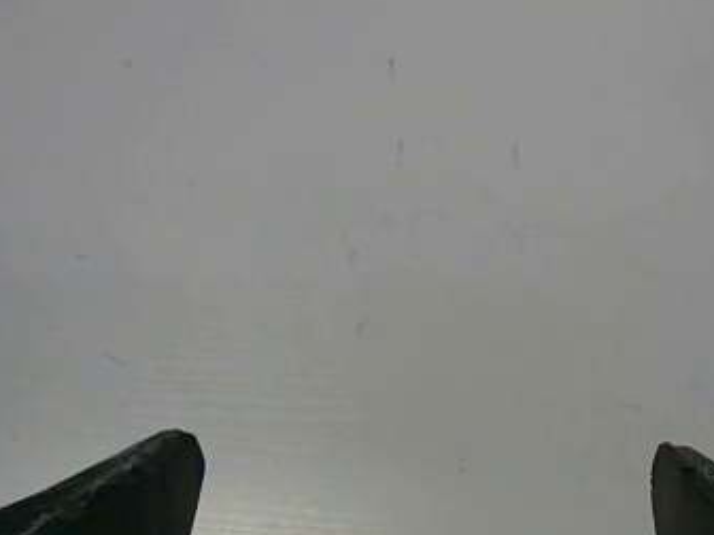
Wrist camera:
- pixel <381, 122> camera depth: 47cm.
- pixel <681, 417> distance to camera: 40cm.
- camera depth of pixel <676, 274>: 44cm.
